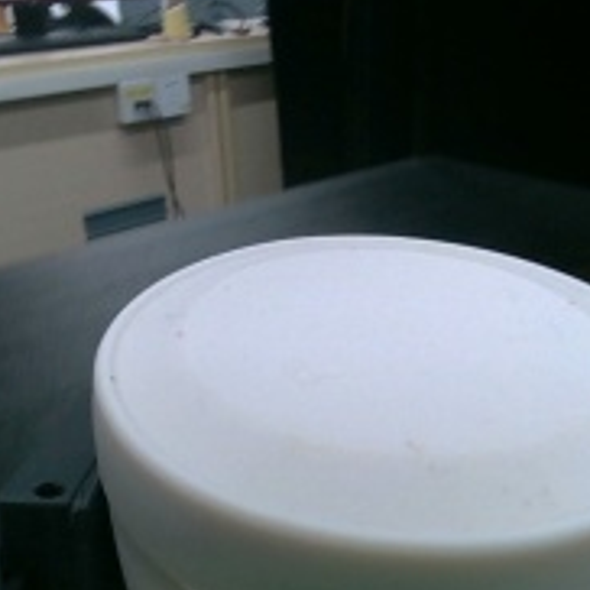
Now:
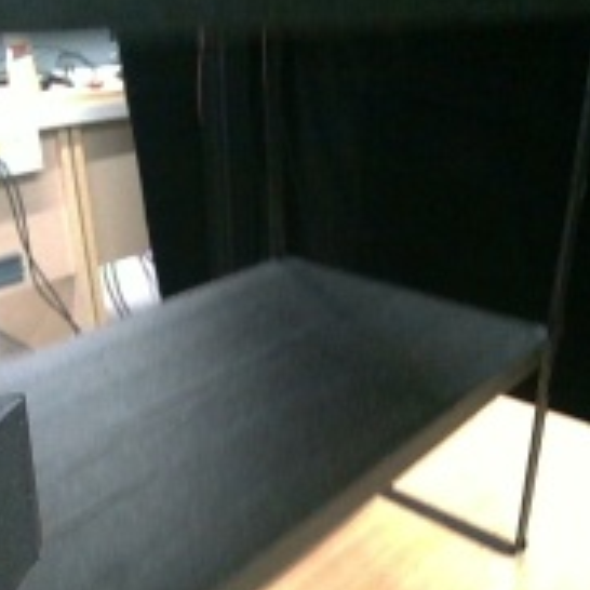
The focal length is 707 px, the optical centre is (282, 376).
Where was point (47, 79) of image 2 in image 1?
[198, 26]
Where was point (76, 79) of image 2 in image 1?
[224, 26]
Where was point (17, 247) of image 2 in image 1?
[163, 188]
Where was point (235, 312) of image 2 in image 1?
[378, 191]
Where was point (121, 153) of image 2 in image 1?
[263, 100]
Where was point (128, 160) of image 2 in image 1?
[268, 106]
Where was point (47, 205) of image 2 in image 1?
[192, 149]
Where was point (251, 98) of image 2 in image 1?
[397, 40]
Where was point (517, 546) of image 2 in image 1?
out of view
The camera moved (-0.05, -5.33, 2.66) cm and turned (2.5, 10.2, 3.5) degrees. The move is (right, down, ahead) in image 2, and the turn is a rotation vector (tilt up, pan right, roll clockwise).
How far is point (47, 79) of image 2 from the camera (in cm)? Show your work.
In image 1: (198, 26)
Lens distortion: small
Without the rotation = (198, 26) rotated by (-2.5, -10.2, -3.5) degrees = (48, 60)
Disparity in y = 60 − 79 = -19 px
Pixels from centre = 60 − 376 = -316 px
Depth = (focal length × move down − pixels from centre × move ahead) ÷ disparity = (707 × (-5.33) − (-316) × 2.66) ÷ (-19) = (-3768.31 − (-840.56)) ÷ (-19) = -2927.75 ÷ (-19) = 154.1 cm
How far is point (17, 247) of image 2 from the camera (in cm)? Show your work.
In image 1: (163, 188)
Lens distortion: small
Without the rotation = (163, 188) rotated by (-2.5, -10.2, -3.5) degrees = (19, 224)
Disparity in y = 224 − 247 = -23 px
Pixels from centre = 224 − 376 = -152 px
Depth = (focal length × move down − pixels from centre × move ahead) ÷ disparity = (707 × (-5.33) − (-152) × 2.66) ÷ (-23) = (-3768.31 − (-404.32)) ÷ (-23) = -3363.99 ÷ (-23) = 146.3 cm
